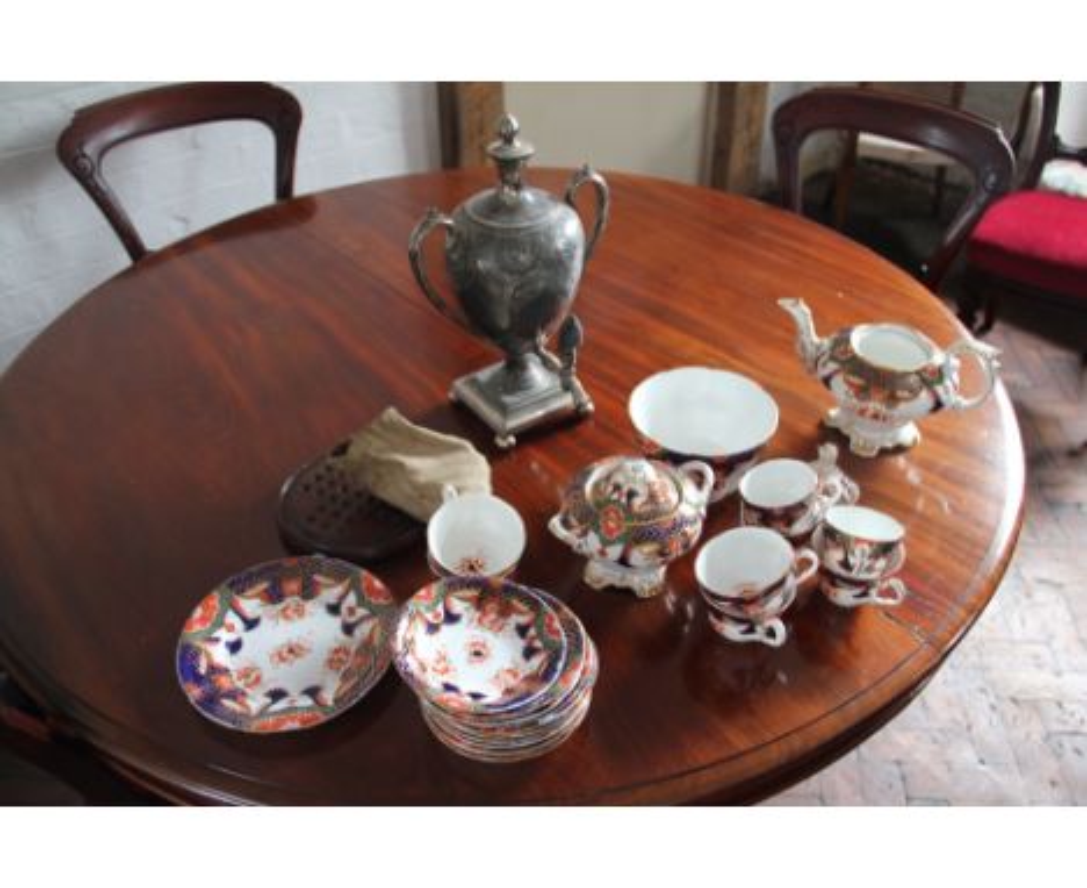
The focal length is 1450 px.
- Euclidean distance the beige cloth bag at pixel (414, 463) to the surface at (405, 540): 0.09 meters.
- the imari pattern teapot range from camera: 1.59 meters.
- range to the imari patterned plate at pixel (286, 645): 1.44 meters.
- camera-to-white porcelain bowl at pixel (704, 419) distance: 1.66 meters.
